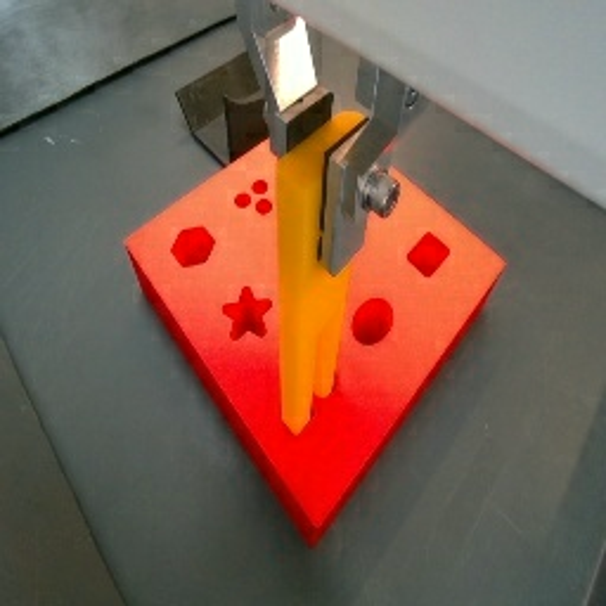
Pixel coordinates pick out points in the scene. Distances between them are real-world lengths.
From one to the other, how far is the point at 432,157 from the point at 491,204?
0.081 m

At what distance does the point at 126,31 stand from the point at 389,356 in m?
0.487

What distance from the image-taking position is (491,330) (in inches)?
13.26

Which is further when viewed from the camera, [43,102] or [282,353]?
[43,102]

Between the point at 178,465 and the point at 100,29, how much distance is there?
0.449 metres

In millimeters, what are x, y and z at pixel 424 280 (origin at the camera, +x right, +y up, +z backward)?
(103, 15, -296)

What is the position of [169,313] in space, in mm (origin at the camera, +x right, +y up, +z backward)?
(-97, -5, -283)

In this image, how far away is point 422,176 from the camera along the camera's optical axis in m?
0.430

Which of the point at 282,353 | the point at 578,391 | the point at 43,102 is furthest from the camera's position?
the point at 43,102

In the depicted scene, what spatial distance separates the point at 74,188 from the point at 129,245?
6.21 inches

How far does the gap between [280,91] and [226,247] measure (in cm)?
19.6

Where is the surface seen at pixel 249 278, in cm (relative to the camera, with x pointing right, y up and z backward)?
(-3.6, 1.6, -29.2)

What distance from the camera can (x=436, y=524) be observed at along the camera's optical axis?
26.1 centimetres

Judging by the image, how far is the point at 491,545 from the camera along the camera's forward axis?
10.07 inches

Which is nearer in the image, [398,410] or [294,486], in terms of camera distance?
[294,486]

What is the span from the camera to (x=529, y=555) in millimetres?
254

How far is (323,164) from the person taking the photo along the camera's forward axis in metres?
0.125

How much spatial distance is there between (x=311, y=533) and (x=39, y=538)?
0.542ft

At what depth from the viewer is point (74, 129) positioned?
45.2 cm

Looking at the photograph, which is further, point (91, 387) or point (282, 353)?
point (91, 387)

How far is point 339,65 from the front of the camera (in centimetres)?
53.3

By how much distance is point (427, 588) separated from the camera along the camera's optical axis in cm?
24.3

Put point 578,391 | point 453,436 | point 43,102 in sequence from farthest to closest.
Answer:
point 43,102
point 578,391
point 453,436
